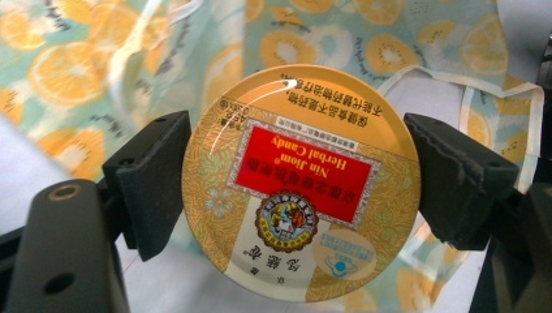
1. Is the spot at x=128, y=262 nearer than 9 inches to the camera or not?
Yes.
2. The spot at x=288, y=198 or the spot at x=158, y=290, farther from camera?
spot at x=158, y=290
3. Camera-to-round yellow candy tin at x=300, y=183 range? In inches, please. Leave out the unit.
2.9
4. Please compute the straight-line distance between the round yellow candy tin at x=300, y=183 and the spot at x=158, y=290. In inches, please. Leave out the unit.
5.3
5. distance camera the spot at x=77, y=22
In inches, please. Leave out the unit.
8.1
6. How far away from the viewer does the spot at x=365, y=268 sit? In inches, please. Leave out the unit.
2.9
